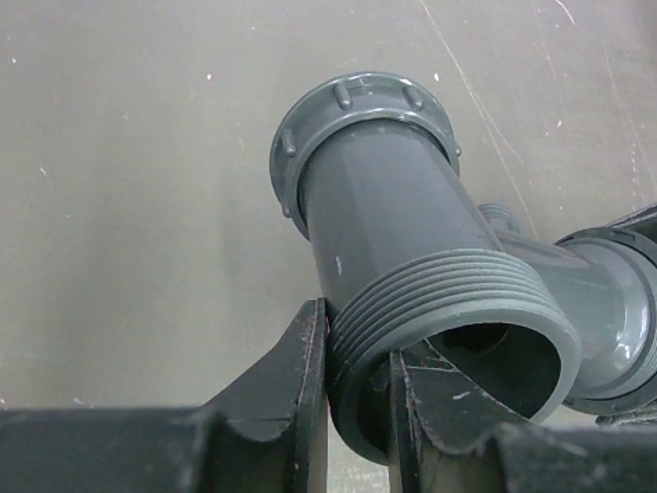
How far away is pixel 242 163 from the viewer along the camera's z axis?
32.9 centimetres

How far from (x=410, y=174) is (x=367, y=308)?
0.050m

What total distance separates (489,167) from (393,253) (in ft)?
0.955

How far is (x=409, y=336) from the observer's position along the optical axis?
107 mm

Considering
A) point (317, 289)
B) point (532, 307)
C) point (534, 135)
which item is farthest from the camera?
point (534, 135)

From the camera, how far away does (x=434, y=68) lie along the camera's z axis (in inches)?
16.00

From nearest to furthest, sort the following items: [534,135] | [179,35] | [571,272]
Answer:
[571,272]
[179,35]
[534,135]

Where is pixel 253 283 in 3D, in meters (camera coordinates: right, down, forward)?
(-0.042, 0.021, 0.307)

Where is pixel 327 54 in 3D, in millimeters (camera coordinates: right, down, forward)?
(-1, -133, 378)

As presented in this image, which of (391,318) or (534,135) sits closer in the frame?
(391,318)

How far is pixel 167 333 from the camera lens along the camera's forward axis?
11.19 inches

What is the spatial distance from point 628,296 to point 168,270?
221 millimetres

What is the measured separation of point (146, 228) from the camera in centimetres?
29.8

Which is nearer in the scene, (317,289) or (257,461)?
(257,461)

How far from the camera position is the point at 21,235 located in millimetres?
277

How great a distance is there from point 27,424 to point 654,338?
181mm

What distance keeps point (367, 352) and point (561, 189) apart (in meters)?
0.352

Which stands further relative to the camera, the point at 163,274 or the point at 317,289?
the point at 317,289

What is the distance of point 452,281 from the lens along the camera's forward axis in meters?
0.111

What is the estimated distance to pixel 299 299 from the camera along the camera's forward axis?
31.3 centimetres

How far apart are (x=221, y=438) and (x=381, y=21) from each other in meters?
0.410

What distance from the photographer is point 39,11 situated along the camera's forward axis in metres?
0.319

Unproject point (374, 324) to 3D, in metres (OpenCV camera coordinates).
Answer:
(0.009, 0.016, 0.110)
